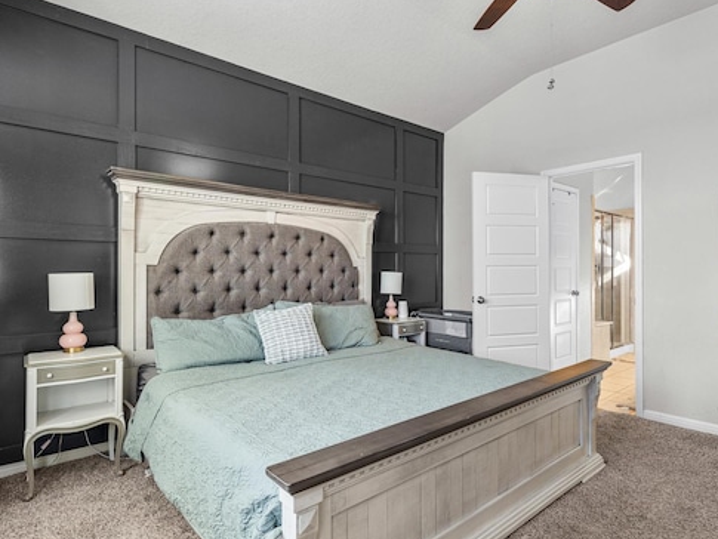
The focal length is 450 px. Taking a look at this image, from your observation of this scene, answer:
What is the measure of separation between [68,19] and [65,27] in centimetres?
5

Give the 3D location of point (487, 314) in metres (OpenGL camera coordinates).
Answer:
(1.17, -0.41, -3.90)

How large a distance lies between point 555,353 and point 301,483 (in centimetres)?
375

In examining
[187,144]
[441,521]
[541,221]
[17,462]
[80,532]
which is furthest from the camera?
[541,221]

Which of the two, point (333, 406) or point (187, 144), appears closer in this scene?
point (333, 406)

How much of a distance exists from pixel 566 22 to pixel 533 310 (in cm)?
237

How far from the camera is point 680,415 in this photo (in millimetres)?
3106

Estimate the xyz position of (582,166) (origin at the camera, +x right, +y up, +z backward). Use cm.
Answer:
(194, 89, -368)

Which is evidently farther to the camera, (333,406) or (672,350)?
(672,350)

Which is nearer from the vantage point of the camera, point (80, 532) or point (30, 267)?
point (80, 532)

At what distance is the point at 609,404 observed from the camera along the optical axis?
144 inches

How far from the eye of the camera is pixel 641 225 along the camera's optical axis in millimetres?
3311

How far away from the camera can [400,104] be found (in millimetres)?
4189

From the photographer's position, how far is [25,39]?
106 inches

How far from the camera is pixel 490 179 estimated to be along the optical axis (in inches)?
154

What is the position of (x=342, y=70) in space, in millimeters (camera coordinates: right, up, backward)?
(-113, 1588, -3595)

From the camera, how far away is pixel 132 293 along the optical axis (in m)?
2.87

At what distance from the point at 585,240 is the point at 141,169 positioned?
173 inches

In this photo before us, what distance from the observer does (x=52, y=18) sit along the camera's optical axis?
2.76m

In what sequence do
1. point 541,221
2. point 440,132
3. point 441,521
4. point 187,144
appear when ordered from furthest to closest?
point 440,132 > point 541,221 > point 187,144 > point 441,521

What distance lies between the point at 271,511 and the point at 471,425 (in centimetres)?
81

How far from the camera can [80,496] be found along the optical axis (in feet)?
7.82

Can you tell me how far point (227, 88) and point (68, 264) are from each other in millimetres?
1587
